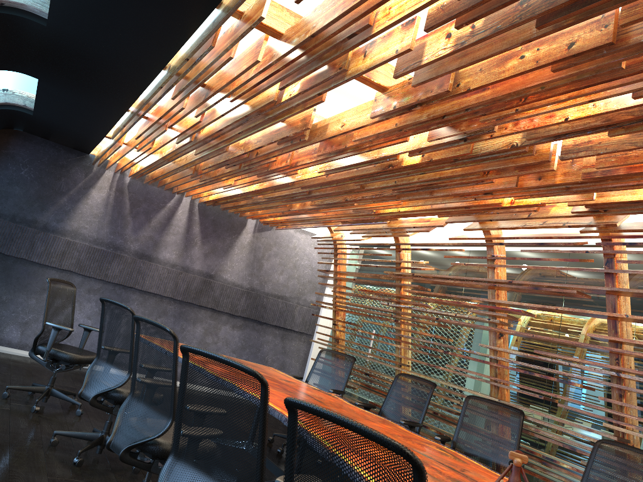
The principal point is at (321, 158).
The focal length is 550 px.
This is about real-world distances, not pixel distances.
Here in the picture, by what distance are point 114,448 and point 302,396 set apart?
209cm

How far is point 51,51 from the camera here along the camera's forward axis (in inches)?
182

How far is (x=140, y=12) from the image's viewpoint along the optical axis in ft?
11.6

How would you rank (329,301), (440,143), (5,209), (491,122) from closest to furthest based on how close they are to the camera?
1. (491,122)
2. (440,143)
3. (5,209)
4. (329,301)

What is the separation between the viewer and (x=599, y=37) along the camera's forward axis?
2443mm

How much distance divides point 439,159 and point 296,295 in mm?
6486

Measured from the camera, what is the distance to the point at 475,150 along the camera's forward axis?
406 centimetres

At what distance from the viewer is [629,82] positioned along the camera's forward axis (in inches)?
104

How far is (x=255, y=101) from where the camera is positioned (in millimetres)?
4418

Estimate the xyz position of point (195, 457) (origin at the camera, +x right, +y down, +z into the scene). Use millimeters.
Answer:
(-576, 1368, 2519)

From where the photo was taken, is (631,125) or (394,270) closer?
(631,125)

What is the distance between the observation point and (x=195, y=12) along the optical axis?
11.0ft

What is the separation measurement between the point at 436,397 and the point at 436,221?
2701 mm

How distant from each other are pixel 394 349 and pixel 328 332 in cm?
197

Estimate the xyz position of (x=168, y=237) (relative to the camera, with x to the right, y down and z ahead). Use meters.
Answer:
(-2.54, 1.31, 9.13)

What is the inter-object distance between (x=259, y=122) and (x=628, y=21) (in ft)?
9.80

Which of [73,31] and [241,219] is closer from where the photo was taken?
[73,31]

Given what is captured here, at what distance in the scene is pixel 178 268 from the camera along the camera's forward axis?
9.15 m

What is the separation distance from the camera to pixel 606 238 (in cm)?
478

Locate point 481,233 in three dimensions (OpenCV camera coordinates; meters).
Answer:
(2.25, 1.06, 7.71)

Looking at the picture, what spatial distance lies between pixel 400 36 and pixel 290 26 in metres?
0.79

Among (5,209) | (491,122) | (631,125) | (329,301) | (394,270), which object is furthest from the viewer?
(329,301)

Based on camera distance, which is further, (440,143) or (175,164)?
(175,164)
